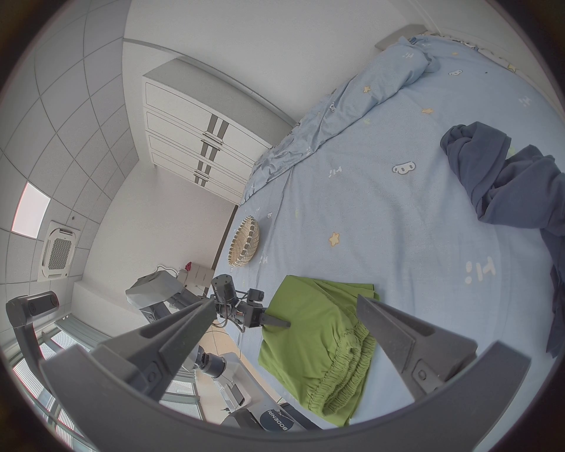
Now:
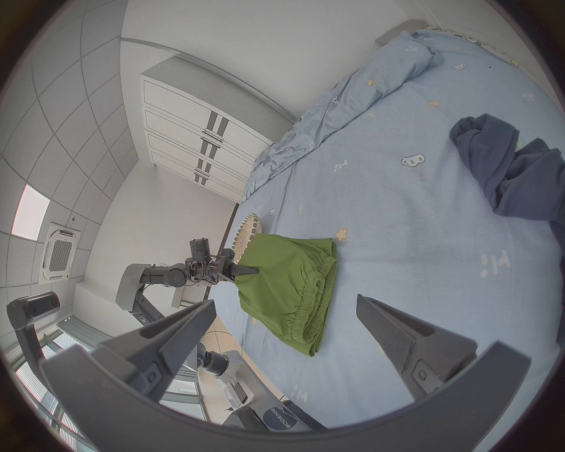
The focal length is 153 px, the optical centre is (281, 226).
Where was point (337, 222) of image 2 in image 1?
[329, 227]
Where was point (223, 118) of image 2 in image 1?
[224, 121]
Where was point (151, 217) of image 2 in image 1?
[151, 218]
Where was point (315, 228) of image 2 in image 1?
[309, 232]
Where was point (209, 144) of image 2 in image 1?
[209, 146]
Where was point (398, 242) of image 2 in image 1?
[386, 247]
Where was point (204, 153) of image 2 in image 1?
[204, 155]
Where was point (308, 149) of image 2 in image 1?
[305, 154]
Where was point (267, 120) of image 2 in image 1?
[267, 124]
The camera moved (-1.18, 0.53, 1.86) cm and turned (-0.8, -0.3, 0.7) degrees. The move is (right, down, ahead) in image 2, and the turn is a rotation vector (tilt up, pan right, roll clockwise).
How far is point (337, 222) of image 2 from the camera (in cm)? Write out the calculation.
Match in image 1: (329, 227)
Lens distortion: small
With the camera's turn undone = (329, 227) rotated by (0.8, 0.3, -0.7) degrees = (330, 224)
Shift in x = 330 - 337 = -7 px, too small to triangulate
Depth ≈ 37.8 cm
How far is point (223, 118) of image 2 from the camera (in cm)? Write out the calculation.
Match in image 1: (224, 121)
Lens distortion: too large to triangulate
Depth ≈ 115.5 cm
